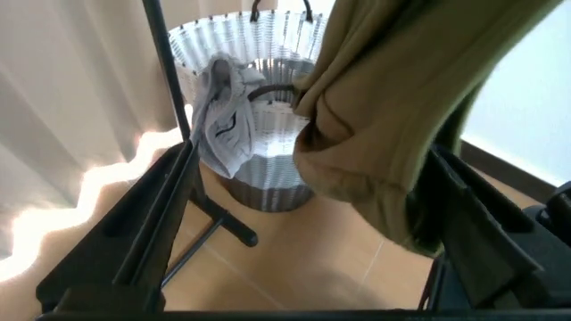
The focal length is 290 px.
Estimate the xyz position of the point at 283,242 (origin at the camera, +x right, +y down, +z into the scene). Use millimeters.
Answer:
(6, 238, 835)

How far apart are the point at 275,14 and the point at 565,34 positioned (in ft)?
2.44

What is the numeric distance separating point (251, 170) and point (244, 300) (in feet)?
1.13

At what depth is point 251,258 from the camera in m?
0.80

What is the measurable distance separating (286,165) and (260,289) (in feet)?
1.15

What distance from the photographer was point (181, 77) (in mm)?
540

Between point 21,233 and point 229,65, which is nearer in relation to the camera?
point 229,65

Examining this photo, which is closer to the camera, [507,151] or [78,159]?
[78,159]

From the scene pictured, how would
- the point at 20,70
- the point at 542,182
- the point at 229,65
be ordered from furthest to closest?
the point at 542,182
the point at 20,70
the point at 229,65

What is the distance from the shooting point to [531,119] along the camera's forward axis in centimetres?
88.8

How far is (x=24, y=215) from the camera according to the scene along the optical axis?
74.2 cm

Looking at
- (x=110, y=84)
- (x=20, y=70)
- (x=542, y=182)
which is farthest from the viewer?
(x=542, y=182)

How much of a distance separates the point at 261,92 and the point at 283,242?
497 millimetres

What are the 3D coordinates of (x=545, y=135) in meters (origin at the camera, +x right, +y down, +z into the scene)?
(0.826, -0.073, 0.891)

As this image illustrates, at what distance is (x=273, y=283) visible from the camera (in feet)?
2.52

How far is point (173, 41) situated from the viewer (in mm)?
624

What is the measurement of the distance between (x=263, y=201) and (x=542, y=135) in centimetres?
89.5

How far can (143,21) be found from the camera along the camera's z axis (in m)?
0.71

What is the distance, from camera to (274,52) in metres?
0.77

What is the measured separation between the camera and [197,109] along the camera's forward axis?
1.582 ft

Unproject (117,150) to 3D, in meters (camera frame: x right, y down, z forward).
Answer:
(-0.479, -0.027, 0.847)

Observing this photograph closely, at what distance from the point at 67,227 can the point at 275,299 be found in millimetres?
605

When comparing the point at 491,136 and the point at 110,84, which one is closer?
the point at 110,84
